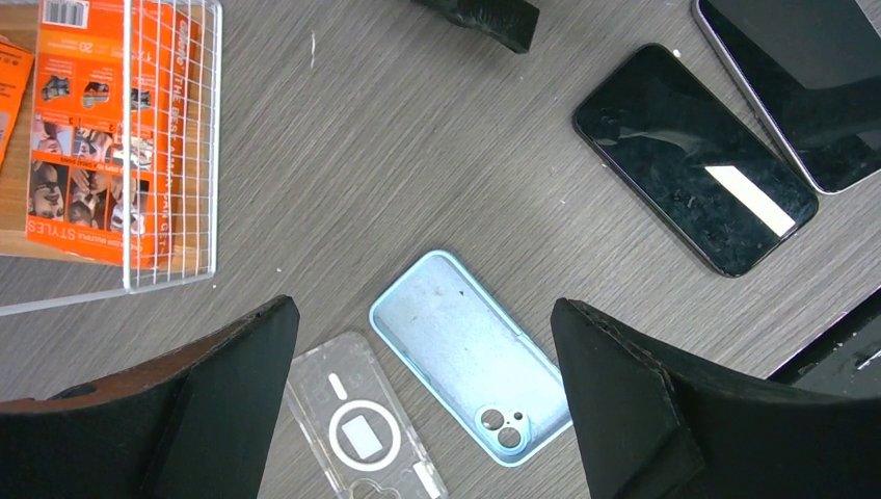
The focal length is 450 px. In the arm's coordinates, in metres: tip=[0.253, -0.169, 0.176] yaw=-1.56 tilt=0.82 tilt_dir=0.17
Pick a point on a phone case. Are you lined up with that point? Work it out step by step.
Phone case: pixel (438, 319)
Spot straight below the gripper: (474, 262)
Error right in the image ≈ -0.024 m
Error up in the image ≈ -0.041 m
Image right, in the arm's axes = (cos(yaw), sin(yaw)) = (cos(-1.56), sin(-1.56)) = (0.011, -1.000)
Image up, in the arm's axes = (-sin(yaw), cos(yaw)) = (1.000, 0.011)
Move = error right · image right + error up · image up = -0.024 · (0.011, -1.000) + (-0.041) · (1.000, 0.011) = (-0.041, 0.024) m
New position = tip + move = (0.253, -0.169) + (-0.041, 0.024) = (0.212, -0.145) m
Length of the move = √((-0.041)² + 0.024²) = 0.048 m
Lined up (within 0.02 m)? 0.048 ≥ 0.02, so no
